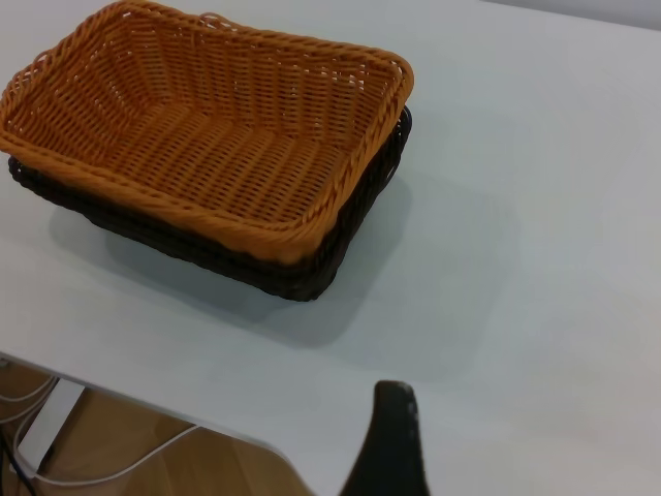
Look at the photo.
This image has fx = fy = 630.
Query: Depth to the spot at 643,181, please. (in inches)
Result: approx. 23 in
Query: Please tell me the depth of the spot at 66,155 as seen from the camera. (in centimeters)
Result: approx. 55 cm
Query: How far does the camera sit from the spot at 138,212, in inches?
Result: approx. 18 in
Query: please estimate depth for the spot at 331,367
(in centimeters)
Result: approx. 50 cm
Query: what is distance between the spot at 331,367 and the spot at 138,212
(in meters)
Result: approx. 0.19 m
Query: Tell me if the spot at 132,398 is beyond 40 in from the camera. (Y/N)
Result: N
